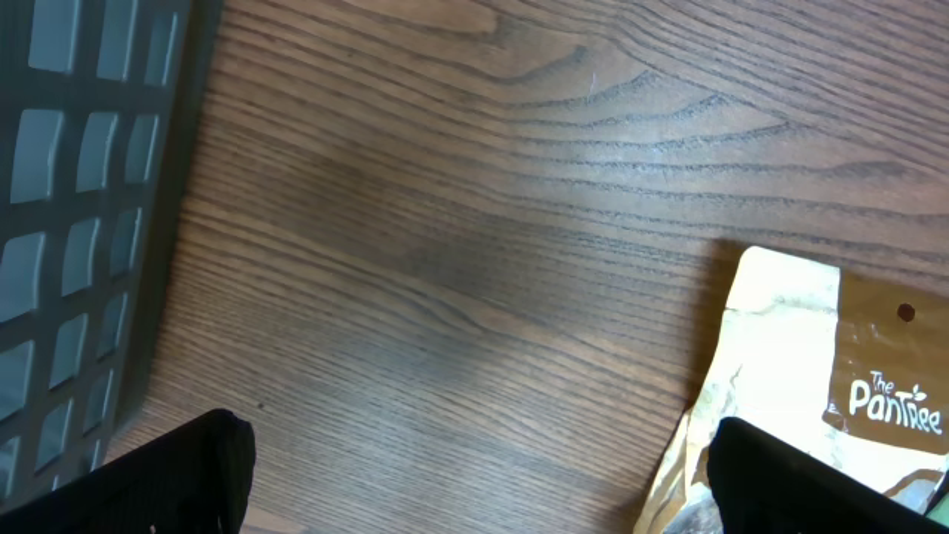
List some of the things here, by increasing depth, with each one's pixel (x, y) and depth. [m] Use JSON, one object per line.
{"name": "gray plastic basket", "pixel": [100, 98], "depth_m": 0.147}
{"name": "brown and white pouch", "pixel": [850, 371], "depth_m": 0.206}

